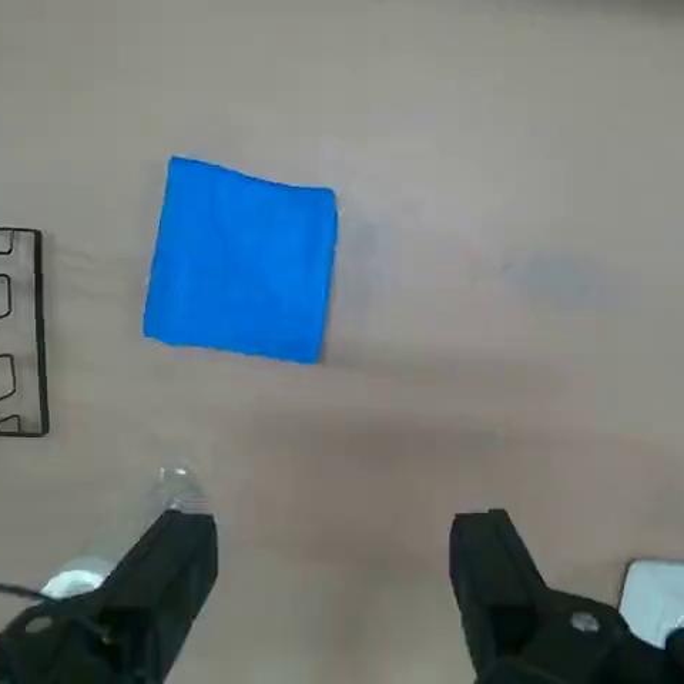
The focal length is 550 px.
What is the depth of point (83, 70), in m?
0.556
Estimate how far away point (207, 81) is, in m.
0.561
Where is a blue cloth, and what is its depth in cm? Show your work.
Position in the image: (242, 262)
Opposite edges: (156, 247), (330, 276)
Apparent size = √((330 − 156)² + (276 − 247)²) = 176 px
True size ≈ 18.1 cm
Depth = focal length × true size ÷ apparent size = 550 × 18.1 ÷ 176 = 56.6 cm
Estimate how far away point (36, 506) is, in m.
0.629
